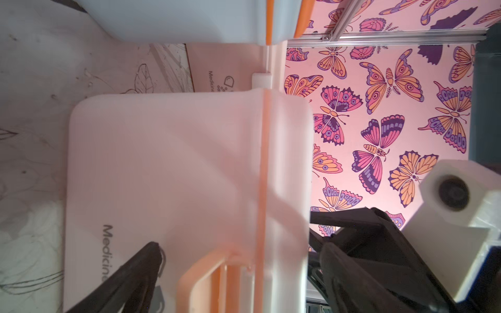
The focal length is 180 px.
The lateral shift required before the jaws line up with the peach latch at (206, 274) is 1.5 centimeters to the left.
